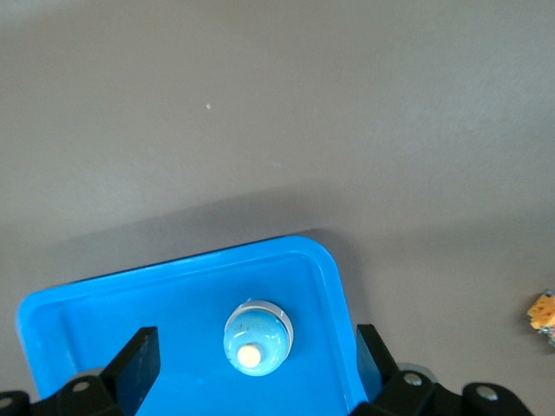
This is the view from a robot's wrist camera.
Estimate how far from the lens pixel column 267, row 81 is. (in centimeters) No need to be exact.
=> ~29 cm
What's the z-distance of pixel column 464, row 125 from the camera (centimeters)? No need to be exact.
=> ~27 cm
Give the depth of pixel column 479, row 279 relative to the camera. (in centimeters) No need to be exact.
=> ~28 cm
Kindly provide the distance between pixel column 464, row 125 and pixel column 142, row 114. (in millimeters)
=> ~286 mm
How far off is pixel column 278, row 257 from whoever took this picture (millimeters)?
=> ~309 mm
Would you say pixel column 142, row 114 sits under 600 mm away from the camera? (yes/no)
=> yes
